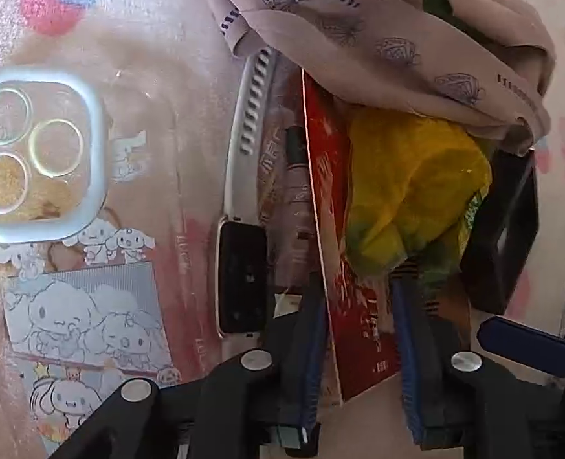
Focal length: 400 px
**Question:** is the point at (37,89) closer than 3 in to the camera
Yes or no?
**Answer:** No.

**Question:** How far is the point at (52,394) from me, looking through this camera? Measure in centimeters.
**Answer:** Relative to the camera, the point at (52,394) sits at a depth of 9.6 cm.

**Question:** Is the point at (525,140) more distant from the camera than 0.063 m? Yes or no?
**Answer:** Yes.

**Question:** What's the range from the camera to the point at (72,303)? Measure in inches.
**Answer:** The point at (72,303) is at a depth of 4.0 in.

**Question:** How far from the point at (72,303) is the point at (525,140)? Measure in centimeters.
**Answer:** A straight line from the point at (525,140) to the point at (72,303) would be 17.9 cm long.

